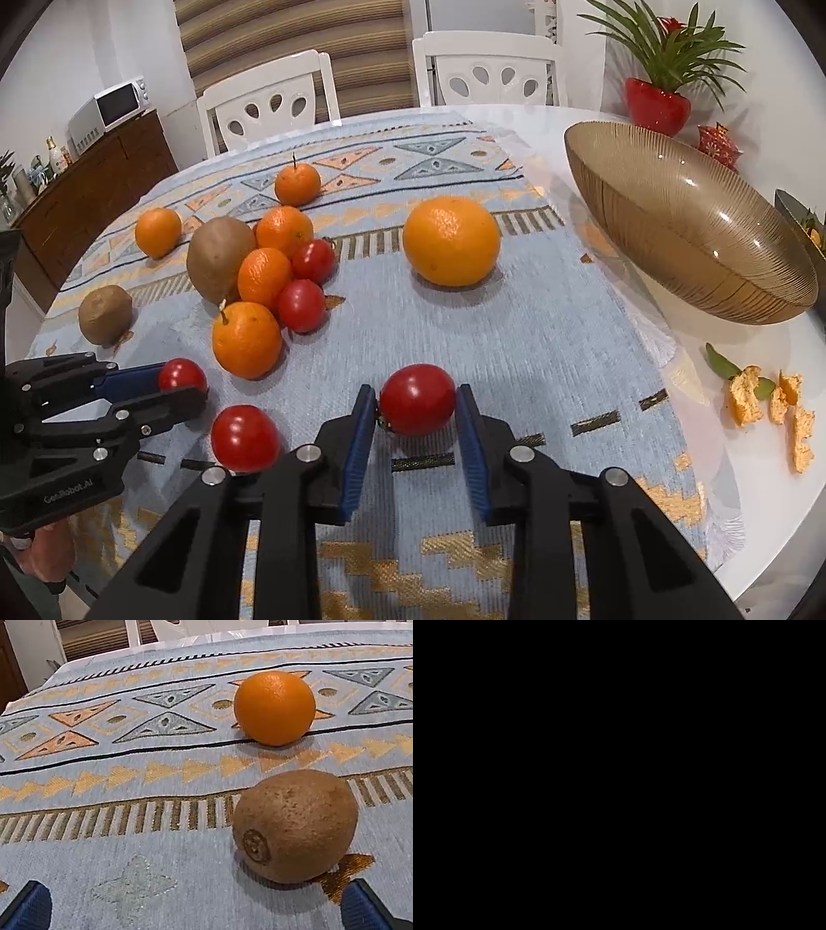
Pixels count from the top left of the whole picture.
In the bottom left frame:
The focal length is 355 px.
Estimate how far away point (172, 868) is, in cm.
18.1
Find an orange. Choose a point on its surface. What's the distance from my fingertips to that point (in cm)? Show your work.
Where the fingertips would meet: at (193, 877), depth ≈ 13.1 cm
Orange: at (274, 708), depth ≈ 23.1 cm
Forward = object depth - fingertip depth = 23.1 - 13.1 = 10.0 cm
Right of the fingertips ≈ 5.5 cm
Down from the fingertips ≈ -8.6 cm
Distance = √(forward² + right² + down²) = √(10.0² + 5.5² + (-8.6)²) = 14.3 cm
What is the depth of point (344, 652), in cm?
37.8
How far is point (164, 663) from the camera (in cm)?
45.3
